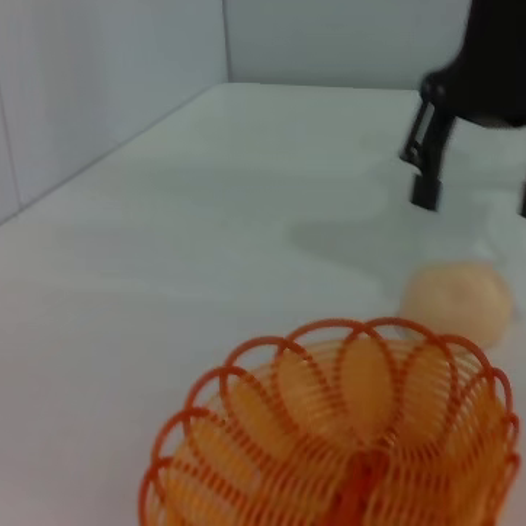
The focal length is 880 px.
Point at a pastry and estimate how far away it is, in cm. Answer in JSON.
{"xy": [459, 300], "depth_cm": 47.6}
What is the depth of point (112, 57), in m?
0.77
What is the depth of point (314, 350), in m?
0.41
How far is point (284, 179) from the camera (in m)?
0.72
